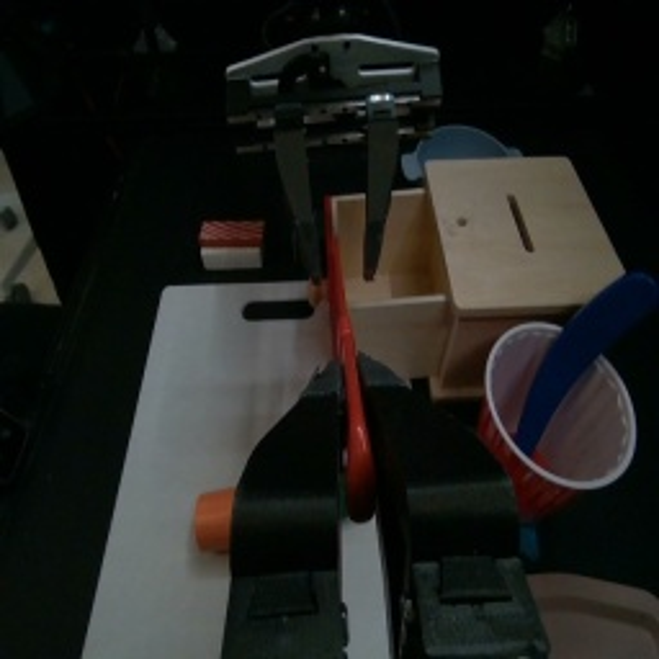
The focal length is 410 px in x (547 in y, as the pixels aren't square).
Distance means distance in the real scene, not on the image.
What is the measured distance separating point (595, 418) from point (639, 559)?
0.365ft

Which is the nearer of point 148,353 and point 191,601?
point 191,601

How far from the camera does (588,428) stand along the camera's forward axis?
29.4cm

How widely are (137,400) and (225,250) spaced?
15.3cm

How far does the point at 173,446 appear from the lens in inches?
14.18

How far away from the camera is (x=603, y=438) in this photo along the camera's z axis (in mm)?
279

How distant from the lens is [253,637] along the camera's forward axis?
65 millimetres

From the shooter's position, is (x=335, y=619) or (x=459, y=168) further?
(x=459, y=168)

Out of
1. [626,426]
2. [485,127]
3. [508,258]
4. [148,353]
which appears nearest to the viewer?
[626,426]

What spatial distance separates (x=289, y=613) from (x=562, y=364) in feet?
0.921

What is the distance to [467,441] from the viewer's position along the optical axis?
84mm

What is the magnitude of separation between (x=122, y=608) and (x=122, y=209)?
1.261 ft

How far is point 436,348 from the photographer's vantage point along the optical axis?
1.201 ft

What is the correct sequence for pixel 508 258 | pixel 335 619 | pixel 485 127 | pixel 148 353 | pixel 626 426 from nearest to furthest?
pixel 335 619 → pixel 626 426 → pixel 508 258 → pixel 148 353 → pixel 485 127

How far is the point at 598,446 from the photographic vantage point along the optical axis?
282 mm

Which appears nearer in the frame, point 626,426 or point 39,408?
point 626,426

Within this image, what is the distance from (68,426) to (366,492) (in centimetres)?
37.0

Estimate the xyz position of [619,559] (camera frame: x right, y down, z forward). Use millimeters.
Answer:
(233, 138, 321)

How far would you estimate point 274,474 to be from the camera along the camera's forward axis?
78 mm

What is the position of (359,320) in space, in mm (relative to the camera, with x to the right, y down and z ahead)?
(25, -6, 337)

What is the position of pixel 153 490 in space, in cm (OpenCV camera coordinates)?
(-14.8, 10.1, 34.0)

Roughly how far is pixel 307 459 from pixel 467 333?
28.0 cm

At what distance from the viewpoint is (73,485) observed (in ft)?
1.119
